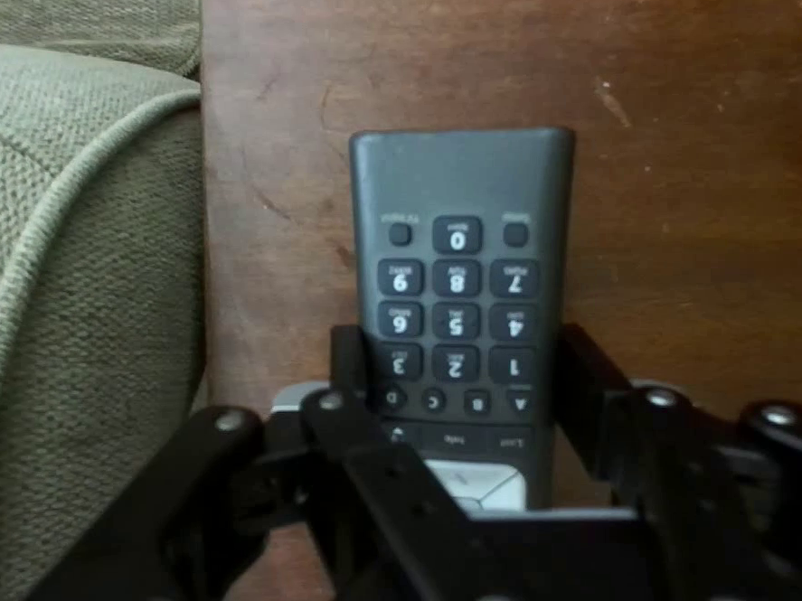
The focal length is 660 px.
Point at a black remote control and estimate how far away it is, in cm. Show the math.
Position in the image: (461, 191)
Edge pixels: (462, 131), (462, 461)
Apparent size = 461 - 131 = 330 px
True size ≈ 7.6 cm
Depth = focal length × true size / apparent size = 660 × 7.6 / 330 = 15.2 cm
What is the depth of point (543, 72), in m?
0.26
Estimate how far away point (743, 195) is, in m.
0.25
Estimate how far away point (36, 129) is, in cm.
22.2
